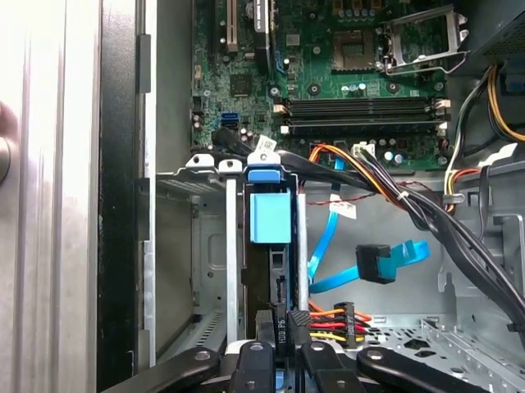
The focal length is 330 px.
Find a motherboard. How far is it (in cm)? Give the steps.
Position in the image: (290, 71)
Opposite edges: (193, 85), (445, 85)
Span in pixels = 445 − 193 = 252 px
Real span ≈ 24.3 cm
Depth = focal length × real span ÷ span in pixels = 330 × 24.3 ÷ 252 = 31.8 cm
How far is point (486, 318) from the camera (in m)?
0.260
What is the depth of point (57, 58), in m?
0.355
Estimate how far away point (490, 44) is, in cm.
26.0
